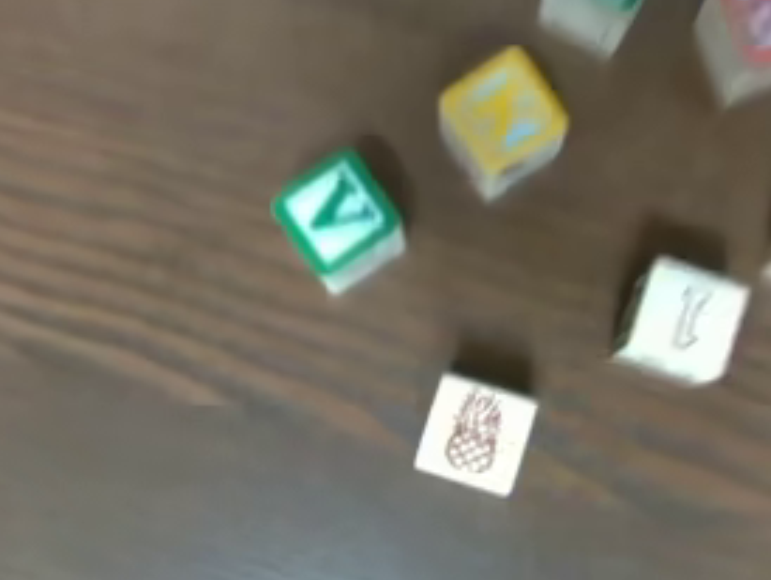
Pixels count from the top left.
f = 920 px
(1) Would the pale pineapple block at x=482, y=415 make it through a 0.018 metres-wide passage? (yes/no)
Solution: no
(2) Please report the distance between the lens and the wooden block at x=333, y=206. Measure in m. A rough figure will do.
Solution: 0.28
